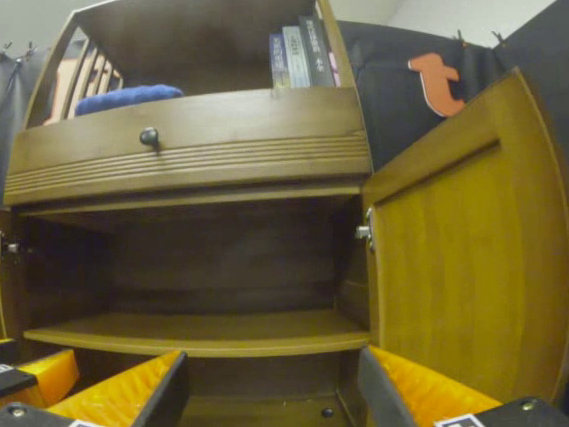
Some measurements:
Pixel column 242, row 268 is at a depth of 0.724 meters.
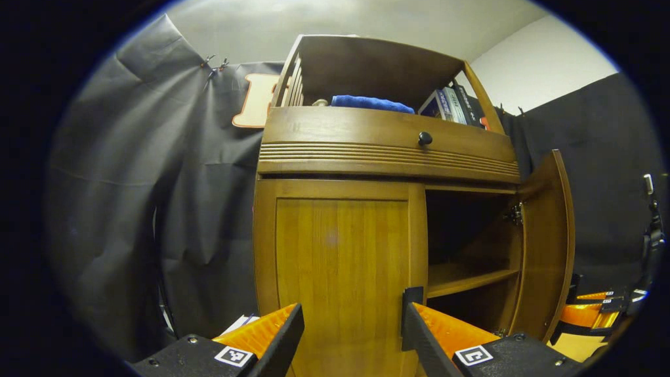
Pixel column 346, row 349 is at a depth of 0.249 meters.
